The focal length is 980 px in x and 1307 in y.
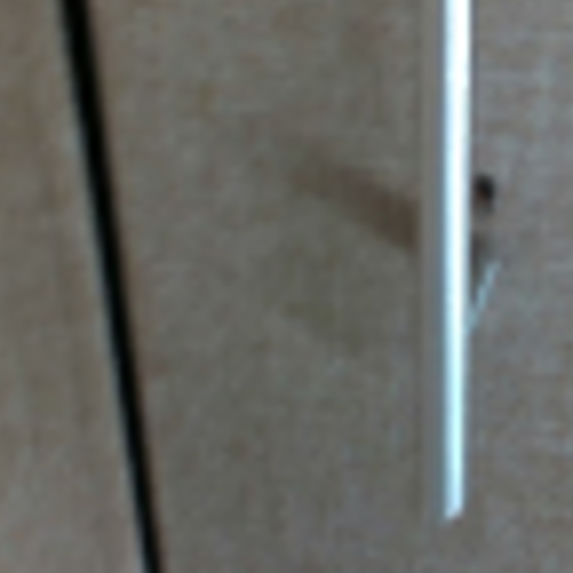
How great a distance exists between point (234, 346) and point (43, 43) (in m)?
0.089

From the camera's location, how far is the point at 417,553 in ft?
1.025

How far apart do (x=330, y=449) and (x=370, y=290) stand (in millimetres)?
45

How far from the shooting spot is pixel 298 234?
288 mm

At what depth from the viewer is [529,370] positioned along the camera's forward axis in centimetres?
28.0

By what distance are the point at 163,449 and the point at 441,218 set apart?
130mm

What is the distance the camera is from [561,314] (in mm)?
271

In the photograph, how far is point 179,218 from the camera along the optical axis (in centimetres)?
29.9

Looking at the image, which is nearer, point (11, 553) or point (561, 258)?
point (561, 258)

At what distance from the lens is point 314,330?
0.297m

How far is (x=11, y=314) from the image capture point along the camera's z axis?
1.084ft

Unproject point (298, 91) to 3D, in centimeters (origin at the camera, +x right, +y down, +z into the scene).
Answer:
(0.3, -4.0, 27.3)

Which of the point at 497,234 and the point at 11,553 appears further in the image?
the point at 11,553

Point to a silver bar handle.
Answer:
(449, 163)

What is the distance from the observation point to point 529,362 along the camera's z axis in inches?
10.97

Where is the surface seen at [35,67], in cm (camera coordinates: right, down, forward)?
(-7.5, -4.9, 29.7)

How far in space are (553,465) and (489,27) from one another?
0.324 feet
